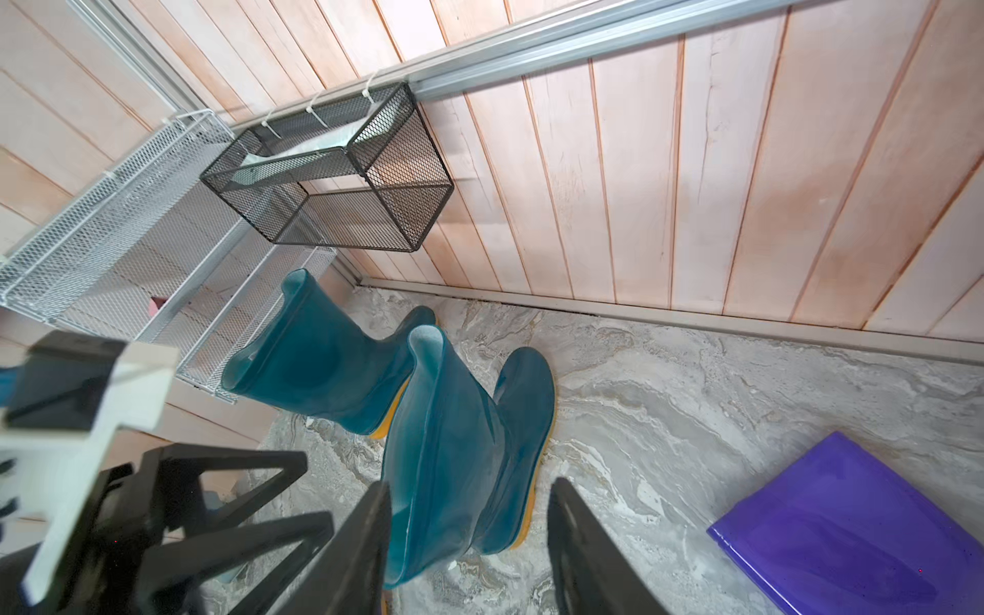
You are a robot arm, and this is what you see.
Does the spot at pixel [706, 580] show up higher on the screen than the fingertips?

no

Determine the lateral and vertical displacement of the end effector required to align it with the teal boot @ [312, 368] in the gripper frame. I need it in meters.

left: 0.207m, down: 0.179m

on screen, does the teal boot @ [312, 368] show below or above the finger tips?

above

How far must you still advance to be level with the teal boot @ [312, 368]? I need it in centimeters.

~29.7cm

